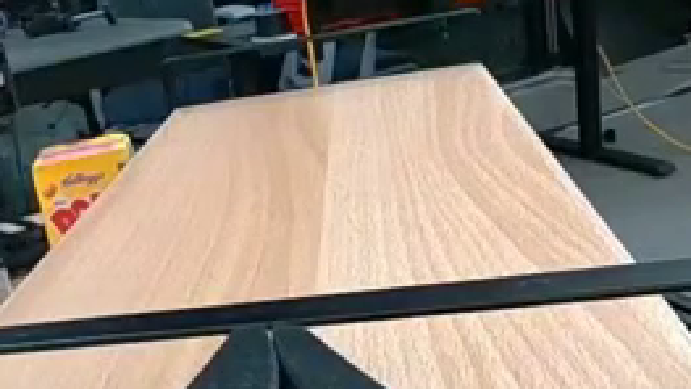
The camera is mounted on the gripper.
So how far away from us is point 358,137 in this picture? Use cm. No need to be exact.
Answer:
I'd say 42 centimetres.
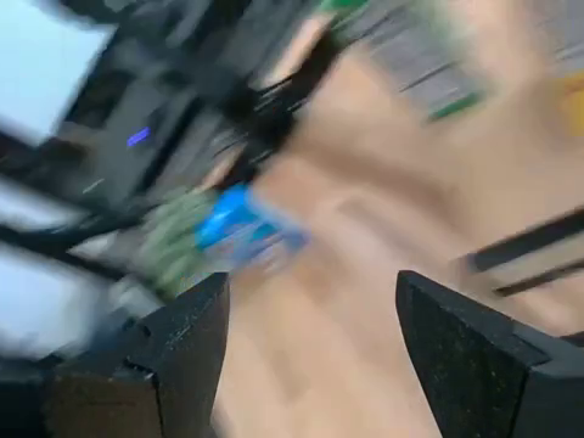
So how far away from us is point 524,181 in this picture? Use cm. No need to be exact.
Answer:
I'd say 38 centimetres.
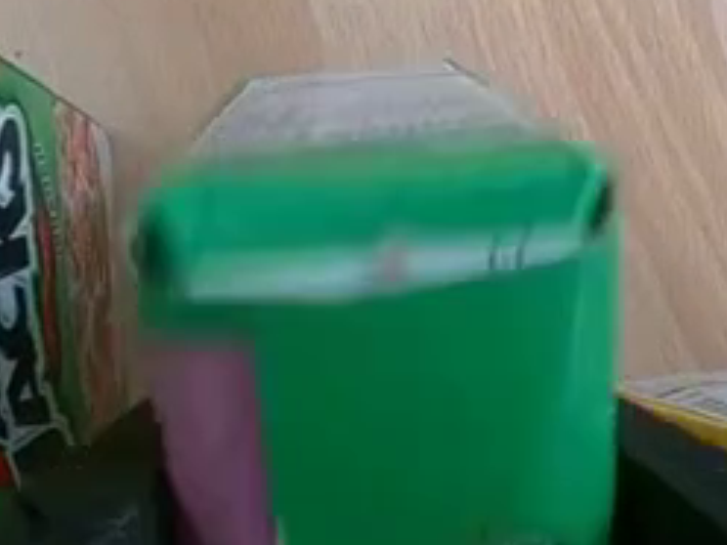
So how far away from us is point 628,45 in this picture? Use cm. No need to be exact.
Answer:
I'd say 21 centimetres.
